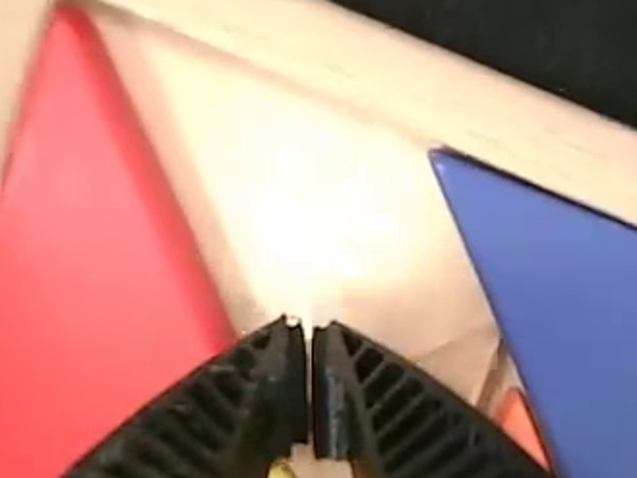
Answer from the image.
Q: What's the distance to the spot at (115, 436) from the camera position? No need to be exact.
A: 10 centimeters
Q: What's the distance to the spot at (6, 89) from the camera position? No need to be exact.
A: 12 centimeters
Q: What's the distance to the spot at (262, 39) from the camera position? No need to be exact.
A: 11 centimeters
